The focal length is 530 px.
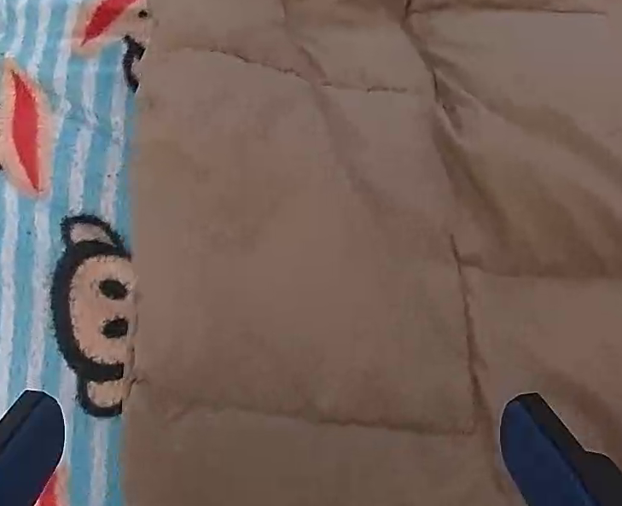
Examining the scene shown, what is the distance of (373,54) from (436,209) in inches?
2.68

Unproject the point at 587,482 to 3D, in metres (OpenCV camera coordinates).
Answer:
(0.045, 0.037, 0.071)

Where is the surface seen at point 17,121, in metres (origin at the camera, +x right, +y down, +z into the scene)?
(-0.133, -0.060, 0.208)

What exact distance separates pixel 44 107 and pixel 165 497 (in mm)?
173

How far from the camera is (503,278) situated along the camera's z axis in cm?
18.1

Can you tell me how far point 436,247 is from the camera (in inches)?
7.09

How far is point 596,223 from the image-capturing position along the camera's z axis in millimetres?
171

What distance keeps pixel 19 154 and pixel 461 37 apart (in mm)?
195

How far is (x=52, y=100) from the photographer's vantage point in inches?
8.39

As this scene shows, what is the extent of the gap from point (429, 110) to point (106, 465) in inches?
7.36

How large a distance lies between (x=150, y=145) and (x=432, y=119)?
0.340ft

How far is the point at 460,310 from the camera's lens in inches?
6.94

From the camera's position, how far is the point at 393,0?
20.2 centimetres

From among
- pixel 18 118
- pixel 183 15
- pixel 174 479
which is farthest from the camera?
pixel 18 118

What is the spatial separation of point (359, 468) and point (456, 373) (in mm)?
45

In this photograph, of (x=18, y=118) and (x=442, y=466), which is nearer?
(x=442, y=466)

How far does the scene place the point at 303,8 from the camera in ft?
0.641

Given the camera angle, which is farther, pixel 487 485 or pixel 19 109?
pixel 19 109

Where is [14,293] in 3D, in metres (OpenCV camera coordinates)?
(-0.122, 0.017, 0.193)

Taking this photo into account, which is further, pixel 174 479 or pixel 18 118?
pixel 18 118

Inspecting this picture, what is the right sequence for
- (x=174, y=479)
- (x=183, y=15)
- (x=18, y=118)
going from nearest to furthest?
1. (x=174, y=479)
2. (x=183, y=15)
3. (x=18, y=118)

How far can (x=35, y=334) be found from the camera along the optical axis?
0.192 meters

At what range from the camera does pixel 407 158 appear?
18.7 cm
